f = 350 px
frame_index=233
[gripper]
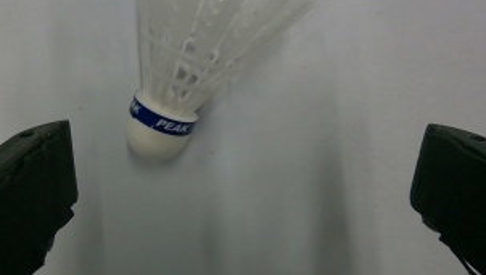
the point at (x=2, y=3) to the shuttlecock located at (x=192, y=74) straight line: 11 centimeters.
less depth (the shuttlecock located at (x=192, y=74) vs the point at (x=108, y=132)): The shuttlecock located at (x=192, y=74).
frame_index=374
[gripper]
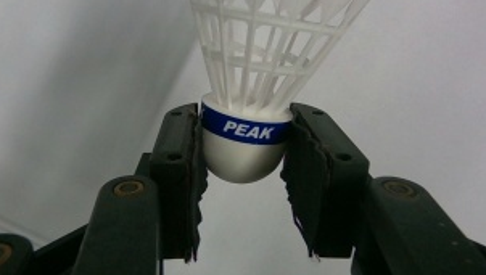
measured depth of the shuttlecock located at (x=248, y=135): 9 centimeters.
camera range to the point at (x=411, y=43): 21 centimeters.
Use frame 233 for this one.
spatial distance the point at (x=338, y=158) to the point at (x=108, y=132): 10 centimeters.
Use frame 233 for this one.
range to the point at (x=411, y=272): 14 centimeters.
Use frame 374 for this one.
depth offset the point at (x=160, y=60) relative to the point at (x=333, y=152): 11 centimeters.
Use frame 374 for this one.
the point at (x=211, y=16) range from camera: 8 centimeters.
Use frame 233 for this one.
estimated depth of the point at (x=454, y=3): 14 centimeters.
